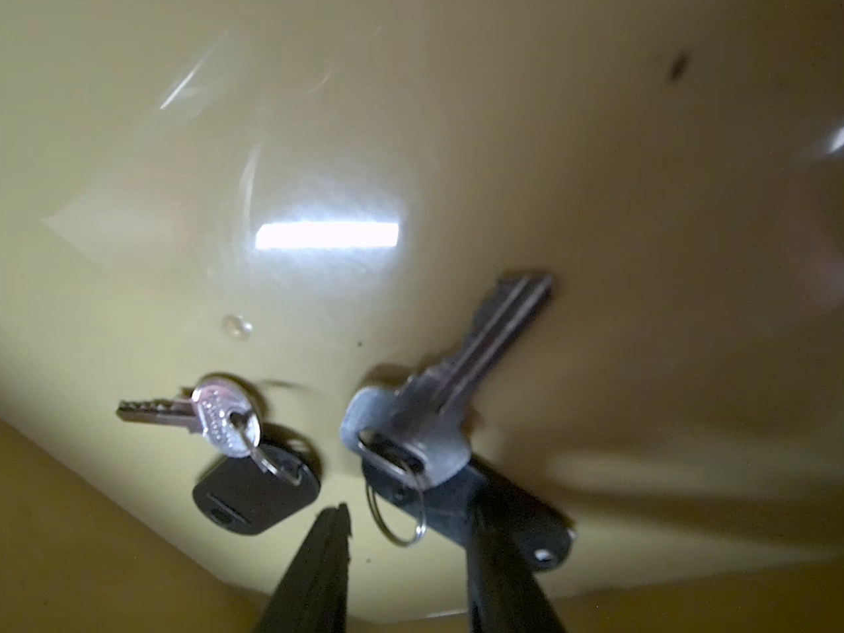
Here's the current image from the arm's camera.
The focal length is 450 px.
Query: If you guide a person facing the camera toward the small key at (214, 417) by clock directions, with 12 straight ahead, is it closer to 9 o'clock or 3 o'clock?
(A) 9 o'clock
(B) 3 o'clock
Result: (B)
Query: Which side of the black tag at (254, 498), right or left from the camera's view, is farther from the large key at (443, 404) for a hand to reach in?
(A) right
(B) left
Result: (B)
Query: If a scanner moves across this frame left to right, which of the small key at (214, 417) or the large key at (443, 404) gets scanned earlier?
(A) the large key
(B) the small key
Result: (B)
